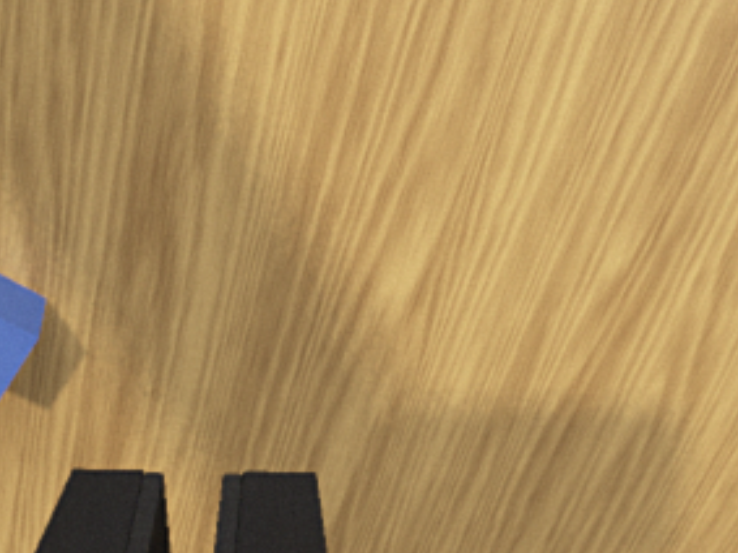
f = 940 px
Tell me the depth offset from the surface at [147, 131] to the surface at [708, 157]. Roughly is fine. Tell me briefly. 32 millimeters, approximately.
Tell me the depth offset from the surface at [194, 100] to the surface at [611, 549]. Roughly is fine. Tell me briefly. 84 millimeters, approximately.
How far into the scene is the surface at [486, 249], counting from the camera? Roughly is fine. Tell me briefly. Estimated at 239 millimeters.
What distance separates the surface at [525, 194] from the camera? Roughly is fine. Tell me briefly. About 235 millimeters from the camera.
What depth does the camera see the surface at [634, 293] at? Roughly is fine. Tell me briefly. Roughly 253 millimeters from the viewpoint.
